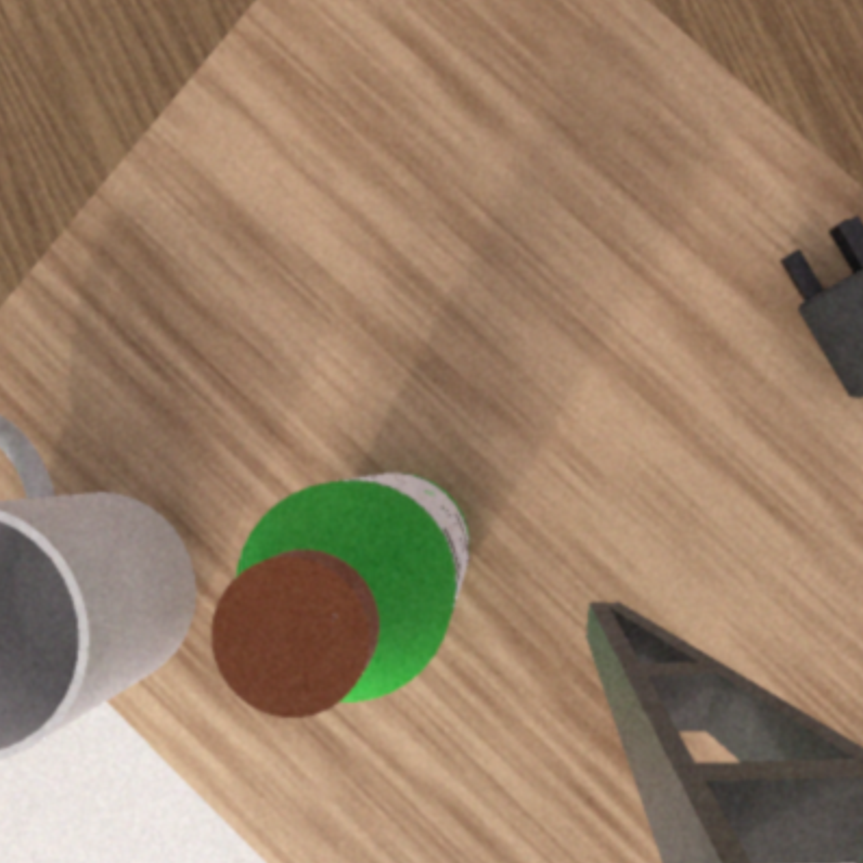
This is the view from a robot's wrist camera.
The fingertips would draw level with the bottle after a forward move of 0.041 m.
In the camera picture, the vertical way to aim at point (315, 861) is down.
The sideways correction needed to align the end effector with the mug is 0.130 m to the left.
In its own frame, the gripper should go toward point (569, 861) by 0.094 m to the right and 0.203 m down.
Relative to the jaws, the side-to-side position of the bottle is 0.012 m to the right.
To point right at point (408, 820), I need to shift 0.032 m to the right and 0.194 m down.
